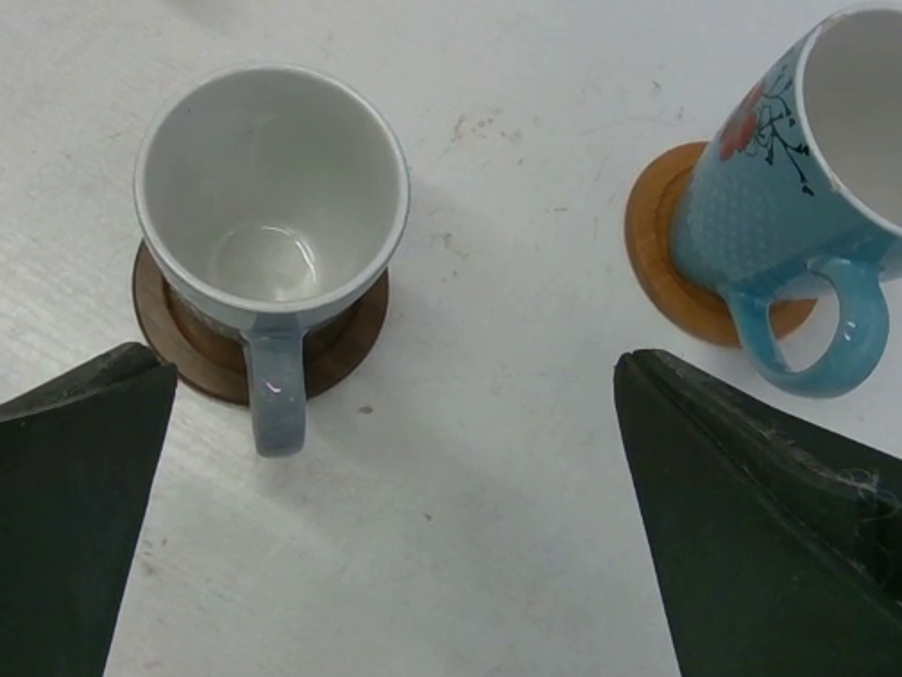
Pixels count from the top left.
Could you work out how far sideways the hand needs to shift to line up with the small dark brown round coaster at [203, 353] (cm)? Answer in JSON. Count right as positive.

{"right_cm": -6.6}

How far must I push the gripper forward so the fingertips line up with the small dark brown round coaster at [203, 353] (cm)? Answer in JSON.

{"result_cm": 6.7}

